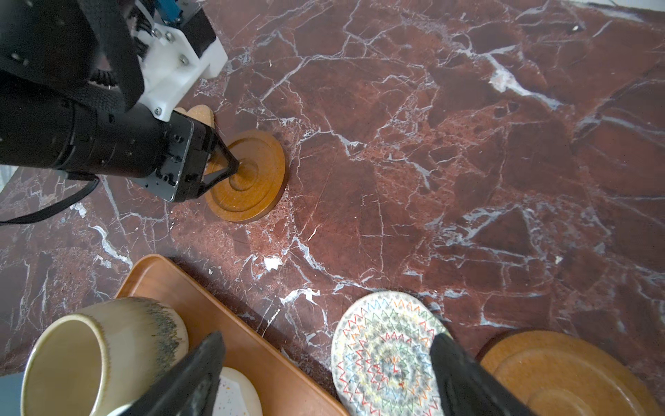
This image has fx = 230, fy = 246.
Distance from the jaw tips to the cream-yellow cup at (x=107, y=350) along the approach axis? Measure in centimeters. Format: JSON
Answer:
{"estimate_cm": 5}
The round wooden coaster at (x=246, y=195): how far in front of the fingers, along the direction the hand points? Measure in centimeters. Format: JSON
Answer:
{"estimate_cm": 19}
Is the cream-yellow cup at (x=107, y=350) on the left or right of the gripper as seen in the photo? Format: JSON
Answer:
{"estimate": "left"}
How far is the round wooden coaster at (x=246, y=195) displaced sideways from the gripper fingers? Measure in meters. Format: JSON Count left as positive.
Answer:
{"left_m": 0.09}
